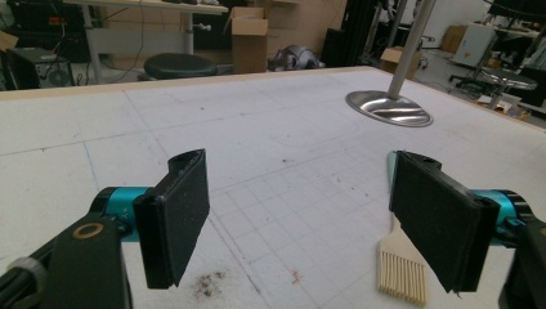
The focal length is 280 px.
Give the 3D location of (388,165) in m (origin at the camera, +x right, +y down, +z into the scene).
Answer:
(0.132, 0.013, 0.320)

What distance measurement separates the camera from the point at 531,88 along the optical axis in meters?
1.84

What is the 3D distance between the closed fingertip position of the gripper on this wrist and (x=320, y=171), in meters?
0.18

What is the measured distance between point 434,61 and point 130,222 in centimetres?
494.2

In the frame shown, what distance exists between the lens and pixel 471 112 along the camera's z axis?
53.4 cm

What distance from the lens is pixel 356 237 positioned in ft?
0.72

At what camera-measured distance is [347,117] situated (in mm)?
425

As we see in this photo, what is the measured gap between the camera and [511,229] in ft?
0.22

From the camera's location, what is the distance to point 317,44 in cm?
329.8

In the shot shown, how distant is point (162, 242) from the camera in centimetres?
7.0

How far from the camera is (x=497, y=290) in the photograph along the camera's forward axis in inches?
7.67

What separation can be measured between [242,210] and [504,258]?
8.38 inches

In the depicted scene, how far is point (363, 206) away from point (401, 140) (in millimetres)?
171

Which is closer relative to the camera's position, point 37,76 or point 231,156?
point 231,156

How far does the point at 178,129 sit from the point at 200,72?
932 mm

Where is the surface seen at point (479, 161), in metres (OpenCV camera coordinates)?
(0.268, 0.009, 0.360)

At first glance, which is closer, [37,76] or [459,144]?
[459,144]

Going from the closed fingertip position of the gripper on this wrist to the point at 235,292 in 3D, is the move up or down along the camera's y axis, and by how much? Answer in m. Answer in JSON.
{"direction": "down", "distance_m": 0.077}

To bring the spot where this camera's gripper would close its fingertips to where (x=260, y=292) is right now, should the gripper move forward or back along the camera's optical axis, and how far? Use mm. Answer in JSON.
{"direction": "forward", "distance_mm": 58}

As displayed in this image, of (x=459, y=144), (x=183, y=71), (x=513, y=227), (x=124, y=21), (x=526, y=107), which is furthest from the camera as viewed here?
(x=526, y=107)

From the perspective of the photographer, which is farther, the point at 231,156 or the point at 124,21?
the point at 124,21

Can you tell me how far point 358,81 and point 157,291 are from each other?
0.56 meters

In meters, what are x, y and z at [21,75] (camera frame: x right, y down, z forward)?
(-1.219, -0.383, 1.343)

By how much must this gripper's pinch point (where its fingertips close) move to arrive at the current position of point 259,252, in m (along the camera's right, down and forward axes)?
(-0.019, 0.062, 0.083)

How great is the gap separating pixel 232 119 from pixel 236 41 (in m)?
2.08

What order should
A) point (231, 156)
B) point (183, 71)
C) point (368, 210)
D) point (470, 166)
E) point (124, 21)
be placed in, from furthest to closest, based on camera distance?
point (124, 21)
point (183, 71)
point (470, 166)
point (231, 156)
point (368, 210)

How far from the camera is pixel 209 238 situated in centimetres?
20.1
